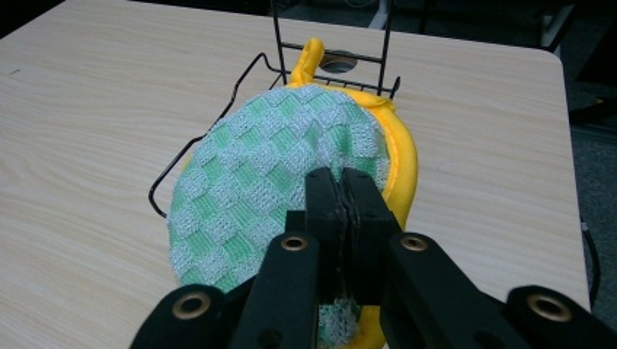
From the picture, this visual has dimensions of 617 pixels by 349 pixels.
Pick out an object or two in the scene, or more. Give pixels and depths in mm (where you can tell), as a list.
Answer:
- rack (335, 53)
- pot holder (284, 175): 119 mm

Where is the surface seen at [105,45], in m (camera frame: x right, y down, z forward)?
(-0.307, -0.195, 0.476)

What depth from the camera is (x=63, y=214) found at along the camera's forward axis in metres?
0.30

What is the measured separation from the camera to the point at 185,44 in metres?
0.46

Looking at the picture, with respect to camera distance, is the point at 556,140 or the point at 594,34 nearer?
the point at 556,140

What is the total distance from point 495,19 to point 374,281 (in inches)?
72.29

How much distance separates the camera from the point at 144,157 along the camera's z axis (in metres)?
0.33

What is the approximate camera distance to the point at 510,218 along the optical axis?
0.828ft

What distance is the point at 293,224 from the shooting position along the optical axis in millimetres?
86

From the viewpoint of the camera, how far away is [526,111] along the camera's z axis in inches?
12.56

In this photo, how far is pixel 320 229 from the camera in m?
0.08

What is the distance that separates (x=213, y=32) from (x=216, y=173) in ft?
1.34

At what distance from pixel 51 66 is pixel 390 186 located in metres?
0.55

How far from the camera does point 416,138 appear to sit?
310 mm

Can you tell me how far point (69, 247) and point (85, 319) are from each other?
71 millimetres

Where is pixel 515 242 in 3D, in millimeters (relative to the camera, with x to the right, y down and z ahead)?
(159, 52, 241)

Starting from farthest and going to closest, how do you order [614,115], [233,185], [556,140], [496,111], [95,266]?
[614,115], [496,111], [556,140], [95,266], [233,185]

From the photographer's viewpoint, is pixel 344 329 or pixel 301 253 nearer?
pixel 301 253
